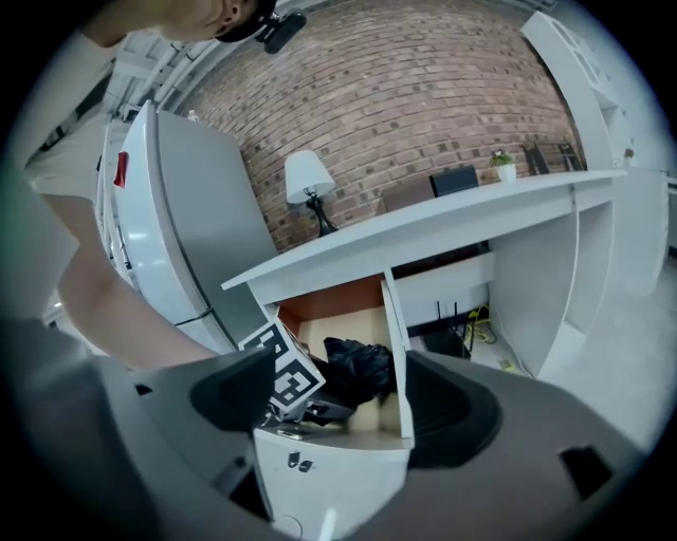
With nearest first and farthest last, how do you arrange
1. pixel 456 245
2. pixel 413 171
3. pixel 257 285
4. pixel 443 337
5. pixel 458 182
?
pixel 456 245 → pixel 257 285 → pixel 458 182 → pixel 413 171 → pixel 443 337

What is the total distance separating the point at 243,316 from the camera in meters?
0.518

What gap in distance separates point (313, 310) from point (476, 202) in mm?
433

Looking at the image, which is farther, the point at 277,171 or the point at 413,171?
the point at 277,171

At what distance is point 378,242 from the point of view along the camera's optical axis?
26.0cm

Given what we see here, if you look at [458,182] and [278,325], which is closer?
[278,325]

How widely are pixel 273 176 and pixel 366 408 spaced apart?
1.035m

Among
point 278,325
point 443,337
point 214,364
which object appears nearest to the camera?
point 214,364

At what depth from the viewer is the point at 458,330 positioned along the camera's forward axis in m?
0.725

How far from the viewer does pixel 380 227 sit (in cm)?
20.4

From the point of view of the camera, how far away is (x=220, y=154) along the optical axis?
544 millimetres

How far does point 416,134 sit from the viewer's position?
57.8 centimetres

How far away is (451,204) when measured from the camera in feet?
0.591

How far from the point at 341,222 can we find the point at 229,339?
2.289 ft

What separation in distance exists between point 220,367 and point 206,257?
1.811 feet

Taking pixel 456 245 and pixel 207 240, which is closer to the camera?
pixel 456 245

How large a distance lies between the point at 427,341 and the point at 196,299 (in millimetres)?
1027

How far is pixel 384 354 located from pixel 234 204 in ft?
2.568

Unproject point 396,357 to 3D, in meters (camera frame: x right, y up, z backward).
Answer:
(0.087, -0.136, -0.224)

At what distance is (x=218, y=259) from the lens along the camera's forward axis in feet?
1.565

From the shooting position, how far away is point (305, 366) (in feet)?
0.539

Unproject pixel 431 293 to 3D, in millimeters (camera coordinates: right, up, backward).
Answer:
(442, -109, -712)

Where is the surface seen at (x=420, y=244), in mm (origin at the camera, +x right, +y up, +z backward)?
(133, 44, -247)
